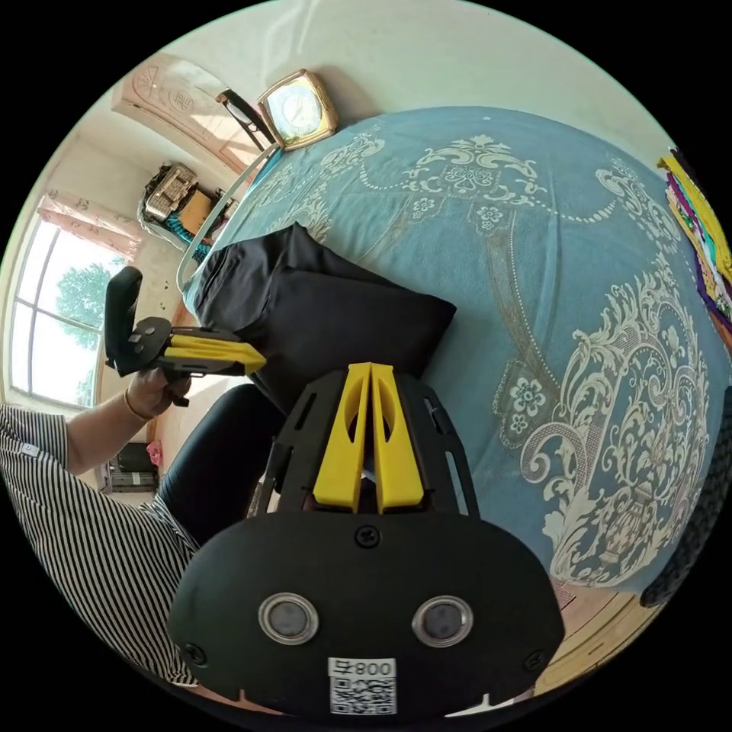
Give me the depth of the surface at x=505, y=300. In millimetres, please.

258 millimetres

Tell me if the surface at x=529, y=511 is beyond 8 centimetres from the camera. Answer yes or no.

yes

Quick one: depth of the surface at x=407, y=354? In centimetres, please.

28.7 centimetres

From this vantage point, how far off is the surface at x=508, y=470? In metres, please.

0.213 metres

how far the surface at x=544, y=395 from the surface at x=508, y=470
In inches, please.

4.1 inches

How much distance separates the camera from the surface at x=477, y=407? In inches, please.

9.8 inches

